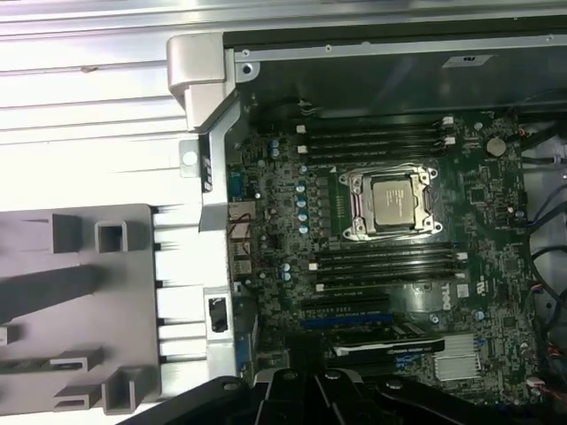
Question: Depth check: which is nearer the camera, the surface at (210, 361) or the surface at (59, 201)?
Answer: surface at (210, 361)

Question: Next: depth of the surface at (294, 131) minus depth of the surface at (254, 347). (Unit: inches) Round it. Number only.
Answer: 3

Question: What's the camera's distance to the surface at (551, 190)? (Unit: inches) Round it. Number only.
Answer: 15

